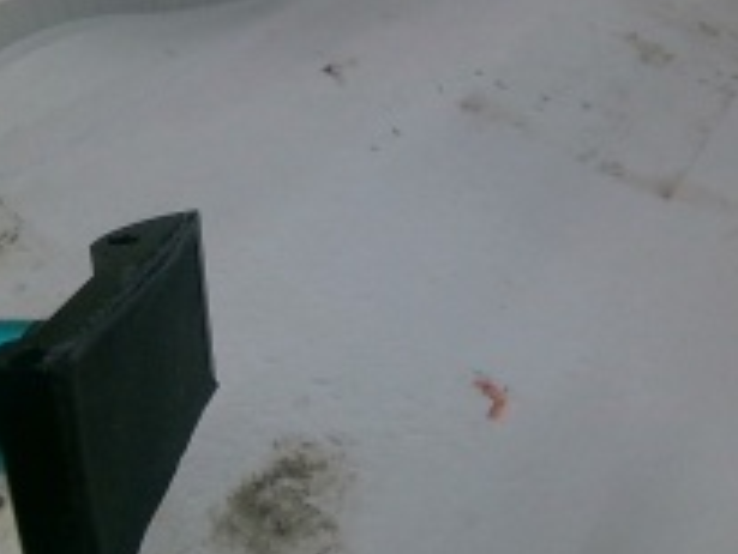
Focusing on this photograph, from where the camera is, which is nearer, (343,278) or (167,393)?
(167,393)

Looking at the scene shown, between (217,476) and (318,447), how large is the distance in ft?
0.074

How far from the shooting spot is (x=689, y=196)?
230 mm

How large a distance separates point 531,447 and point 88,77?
0.632 feet

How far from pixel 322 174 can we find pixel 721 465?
13.5cm

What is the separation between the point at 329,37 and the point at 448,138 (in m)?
0.069

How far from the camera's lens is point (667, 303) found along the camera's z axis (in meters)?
0.204

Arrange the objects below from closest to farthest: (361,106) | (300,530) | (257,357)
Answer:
1. (300,530)
2. (257,357)
3. (361,106)

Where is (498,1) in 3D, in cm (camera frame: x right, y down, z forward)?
(5.1, -10.8, 30.0)

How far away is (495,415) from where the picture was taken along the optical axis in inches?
7.21

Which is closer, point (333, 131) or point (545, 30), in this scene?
point (333, 131)

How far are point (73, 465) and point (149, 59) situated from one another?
230mm

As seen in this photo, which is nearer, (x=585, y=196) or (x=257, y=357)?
(x=257, y=357)

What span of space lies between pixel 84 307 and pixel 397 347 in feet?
0.408

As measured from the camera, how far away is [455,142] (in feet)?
0.808

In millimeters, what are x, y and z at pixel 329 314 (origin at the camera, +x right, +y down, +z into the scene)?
(-10, 10, 203)

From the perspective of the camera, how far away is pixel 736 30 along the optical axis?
289 millimetres

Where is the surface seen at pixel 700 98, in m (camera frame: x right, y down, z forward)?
(0.114, -0.061, 0.261)

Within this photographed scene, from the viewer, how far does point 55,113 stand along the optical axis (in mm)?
255

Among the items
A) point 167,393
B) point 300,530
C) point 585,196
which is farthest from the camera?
point 585,196

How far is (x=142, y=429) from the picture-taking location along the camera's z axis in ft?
0.272

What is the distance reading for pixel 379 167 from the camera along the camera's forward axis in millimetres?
238

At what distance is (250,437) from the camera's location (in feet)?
0.591
